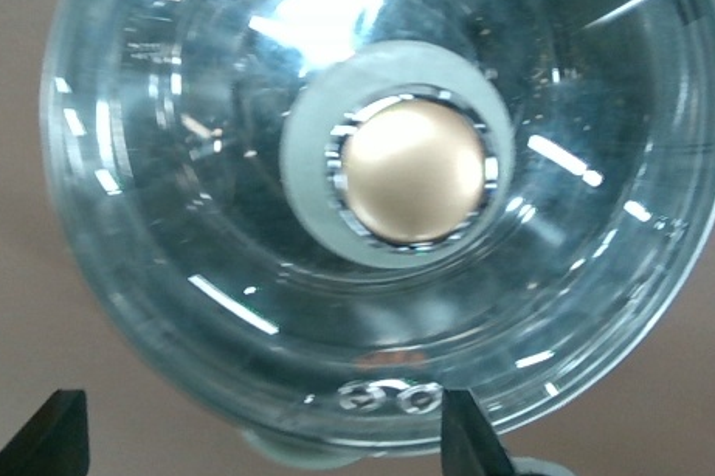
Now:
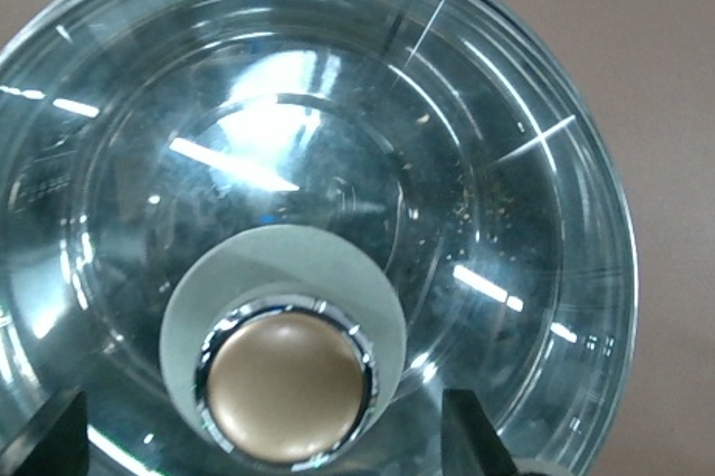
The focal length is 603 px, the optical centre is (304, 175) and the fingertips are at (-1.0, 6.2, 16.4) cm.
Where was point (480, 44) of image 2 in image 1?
out of view
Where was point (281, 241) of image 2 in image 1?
[392, 52]
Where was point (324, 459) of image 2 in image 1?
[455, 238]
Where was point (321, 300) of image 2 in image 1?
[441, 91]
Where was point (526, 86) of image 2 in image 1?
out of view
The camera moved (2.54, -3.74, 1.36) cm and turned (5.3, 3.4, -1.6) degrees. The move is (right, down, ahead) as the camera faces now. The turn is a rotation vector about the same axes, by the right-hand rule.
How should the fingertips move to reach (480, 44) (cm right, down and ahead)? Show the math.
Same point in image 1: out of view, so can't triangulate
Depth by eye ≈ 20.1 cm
Right of the camera = (x − centre x) × depth / focal length = (480 − 304) × 20.1 / 603 = 5.9 cm
Down from the camera = (y − centre y) × depth / focal length = (44 − 175) × 20.1 / 603 = -4.4 cm
From the fingertips = (right, down, depth) − fingertips = (5.9, -4.4, 20.1) − (-1.0, 6.2, 16.4) = (6.9, -10.6, 3.7) cm
Is that point where the fingertips would close? no
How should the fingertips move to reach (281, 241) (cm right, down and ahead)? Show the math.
Same point in image 1: (392, 52)
Lens distortion: small
With the camera's turn undone = (392, 52) rotated by (-5.3, -3.4, 1.6) degrees = (357, 112)
Parallax in y = 112 − 241 = -129 px
Pixels from centre = 112 − 175 = -63 px
Depth = (focal length × move down − pixels from centre × move ahead) / parallax = (603 × (-3.74) − (-63) × 1.36) / (-129) = (-2255.22 − (-85.68)) / (-129) = -2169.54 / (-129) = 16.8 cm
Right of the camera = (x − centre x) × depth / focal length = (281 − 304) × 16.8 / 603 = -0.6 cm
Down from the camera = (y − centre y) × depth / focal length = (241 − 175) × 16.8 / 603 = 1.8 cm
From the fingertips = (right, down, depth) − fingertips = (-0.6, 1.8, 16.8) − (-1.0, 6.2, 16.4) = (0.4, -4.4, 0.4) cm
Is that point where the fingertips would close? no
